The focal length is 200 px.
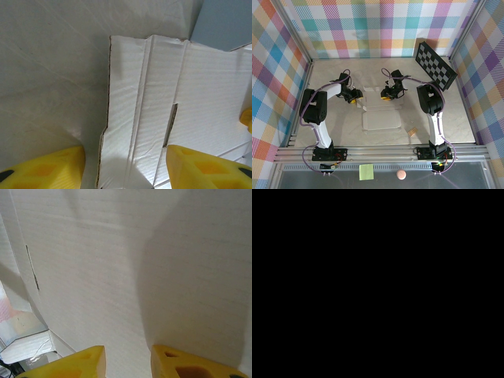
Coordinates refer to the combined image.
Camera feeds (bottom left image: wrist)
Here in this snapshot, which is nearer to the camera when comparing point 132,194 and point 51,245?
point 132,194

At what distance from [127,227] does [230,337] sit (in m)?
0.053

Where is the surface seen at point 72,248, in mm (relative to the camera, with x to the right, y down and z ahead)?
(-29, -19, 109)

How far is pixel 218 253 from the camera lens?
2.28 inches

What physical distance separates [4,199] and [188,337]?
0.511ft

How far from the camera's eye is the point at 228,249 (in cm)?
5.6

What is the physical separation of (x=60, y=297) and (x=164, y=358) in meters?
0.096

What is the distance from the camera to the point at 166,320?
81mm

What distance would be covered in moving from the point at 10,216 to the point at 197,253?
14.8 cm

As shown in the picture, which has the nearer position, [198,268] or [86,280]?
[198,268]

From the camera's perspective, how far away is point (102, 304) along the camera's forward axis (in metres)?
0.110

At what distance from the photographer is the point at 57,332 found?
0.181 metres

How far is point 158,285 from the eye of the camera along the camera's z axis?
0.253 ft

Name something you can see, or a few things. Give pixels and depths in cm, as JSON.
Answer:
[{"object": "plain cardboard", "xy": [117, 249], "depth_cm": 8.5}]

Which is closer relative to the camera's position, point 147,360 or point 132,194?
point 132,194

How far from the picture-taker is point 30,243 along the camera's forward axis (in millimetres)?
145

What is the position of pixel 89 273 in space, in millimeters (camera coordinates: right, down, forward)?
(-19, -5, 107)

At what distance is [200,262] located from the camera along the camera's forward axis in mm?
63
